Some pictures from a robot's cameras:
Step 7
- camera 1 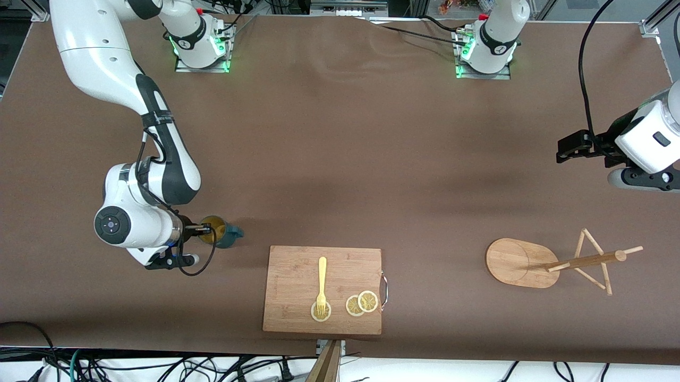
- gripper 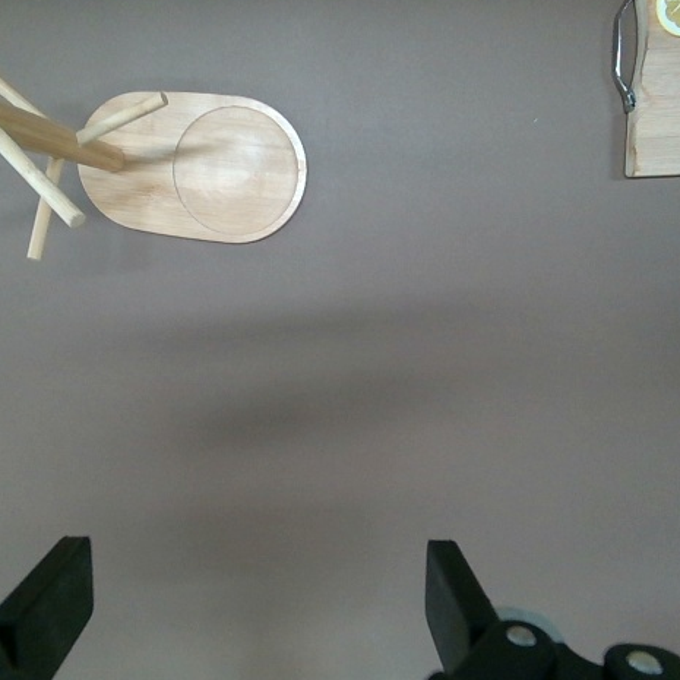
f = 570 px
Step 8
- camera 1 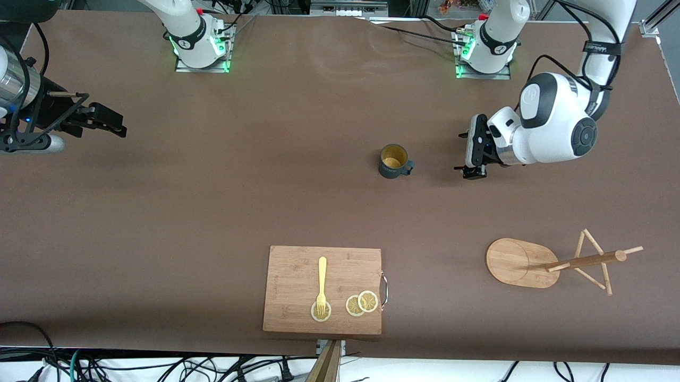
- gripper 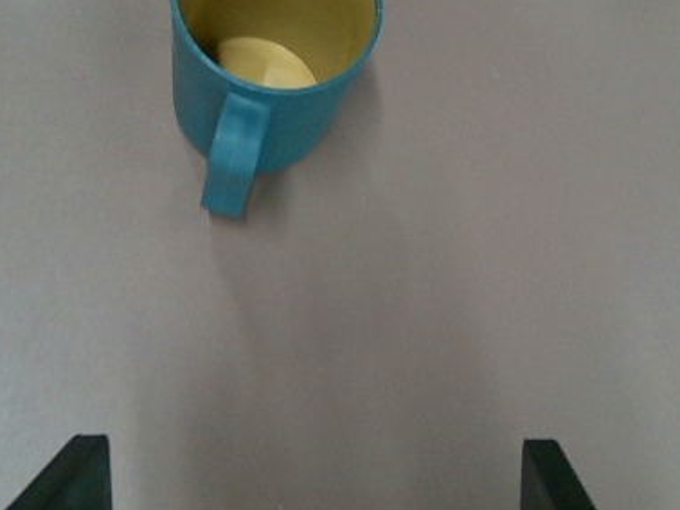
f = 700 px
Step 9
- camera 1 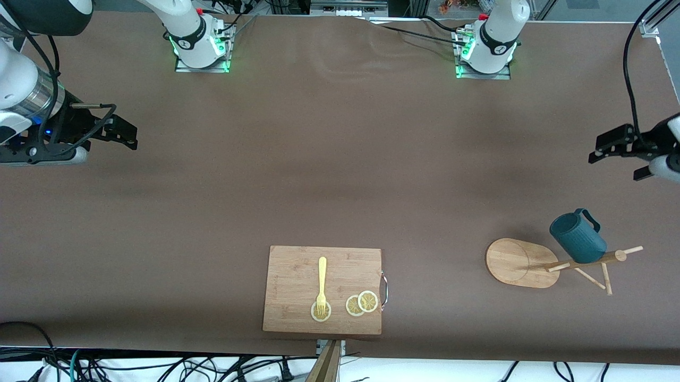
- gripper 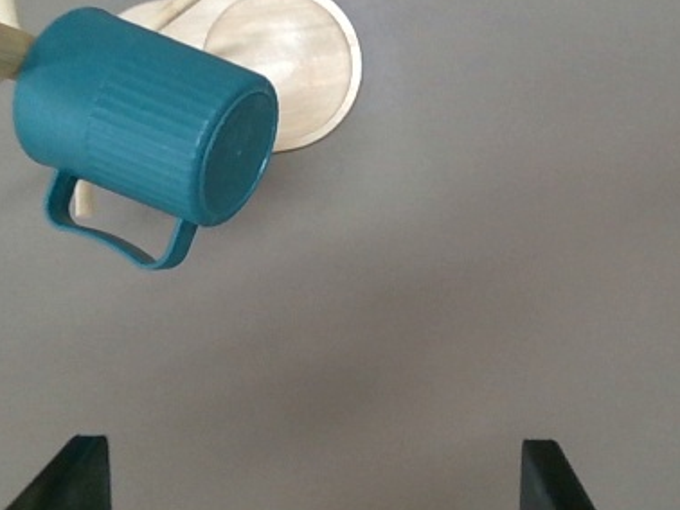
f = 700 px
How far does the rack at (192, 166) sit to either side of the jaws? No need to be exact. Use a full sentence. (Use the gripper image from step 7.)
The horizontal offset in the image from the tool tip to the rack at (192, 166) is 9 centimetres to the left.
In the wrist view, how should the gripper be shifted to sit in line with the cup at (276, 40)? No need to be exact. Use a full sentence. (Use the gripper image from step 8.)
For a straight-on approach to the cup at (276, 40), shift the end effector 3 centimetres to the left and 12 centimetres up.
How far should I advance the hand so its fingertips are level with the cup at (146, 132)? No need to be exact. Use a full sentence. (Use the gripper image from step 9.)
Looking down the gripper's axis, the fingertips are behind the cup at (146, 132) by 15 centimetres.
